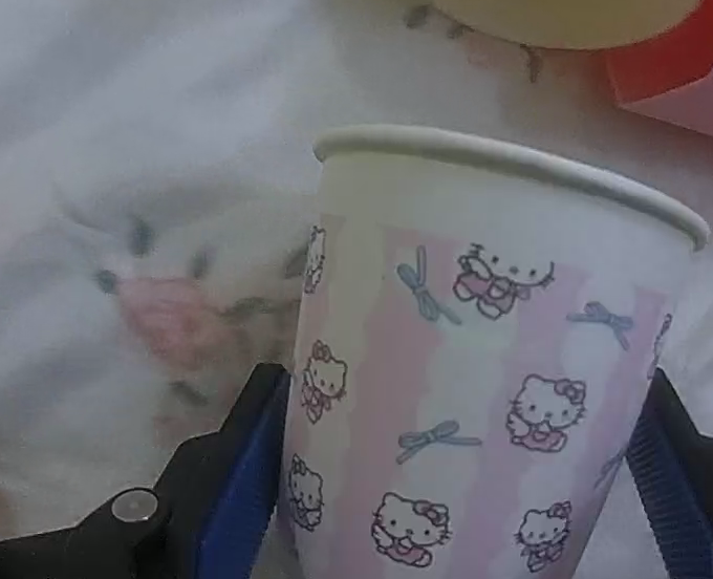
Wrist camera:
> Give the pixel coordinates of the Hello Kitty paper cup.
(475, 413)
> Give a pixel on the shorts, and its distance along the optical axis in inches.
I don't see any shorts in this image.
